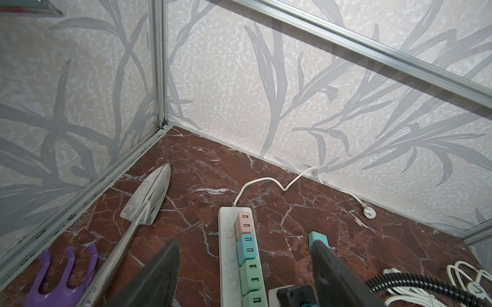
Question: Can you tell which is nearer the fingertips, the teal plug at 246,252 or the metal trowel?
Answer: The teal plug.

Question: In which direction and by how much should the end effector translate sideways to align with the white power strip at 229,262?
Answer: Left by 0.029 m.

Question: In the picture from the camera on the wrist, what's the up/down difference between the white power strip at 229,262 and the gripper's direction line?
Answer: Down by 0.236 m.

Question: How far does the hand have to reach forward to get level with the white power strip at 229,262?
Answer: 0.142 m.

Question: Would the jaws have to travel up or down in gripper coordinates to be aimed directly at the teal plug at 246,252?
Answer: Down.

